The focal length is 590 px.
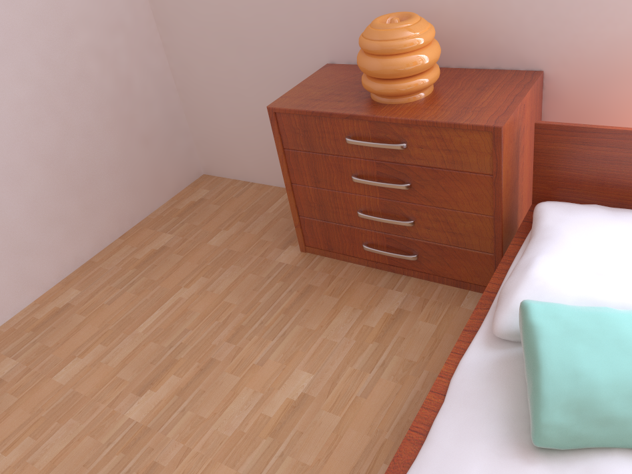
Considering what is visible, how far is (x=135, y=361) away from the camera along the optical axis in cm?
201

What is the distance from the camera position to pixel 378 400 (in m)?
1.70

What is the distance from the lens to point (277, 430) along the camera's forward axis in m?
1.67

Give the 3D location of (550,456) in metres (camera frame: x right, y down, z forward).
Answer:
(0.44, 0.41, 1.12)

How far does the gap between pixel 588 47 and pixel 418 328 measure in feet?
3.28

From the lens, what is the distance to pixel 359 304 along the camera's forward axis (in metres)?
2.05

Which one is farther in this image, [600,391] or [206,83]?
[206,83]

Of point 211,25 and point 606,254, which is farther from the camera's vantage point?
point 211,25

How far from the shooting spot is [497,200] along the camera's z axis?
1.74 m

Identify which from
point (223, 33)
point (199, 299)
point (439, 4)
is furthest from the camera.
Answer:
point (223, 33)

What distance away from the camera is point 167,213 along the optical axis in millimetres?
2815

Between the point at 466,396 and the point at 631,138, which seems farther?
the point at 631,138

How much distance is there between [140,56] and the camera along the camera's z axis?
263 cm

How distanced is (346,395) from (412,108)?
884 millimetres

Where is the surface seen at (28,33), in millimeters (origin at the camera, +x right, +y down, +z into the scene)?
(-1062, -751, 2192)

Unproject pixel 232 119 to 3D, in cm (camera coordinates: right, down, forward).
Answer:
(-39, -55, 275)

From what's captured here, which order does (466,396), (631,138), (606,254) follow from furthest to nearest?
(631,138), (606,254), (466,396)

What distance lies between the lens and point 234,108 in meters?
2.70

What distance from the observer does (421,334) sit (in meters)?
1.88

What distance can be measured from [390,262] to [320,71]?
30.0 inches

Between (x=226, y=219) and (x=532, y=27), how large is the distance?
4.88 feet

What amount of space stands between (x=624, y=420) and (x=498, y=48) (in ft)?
4.12

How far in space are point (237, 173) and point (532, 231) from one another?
1.68m
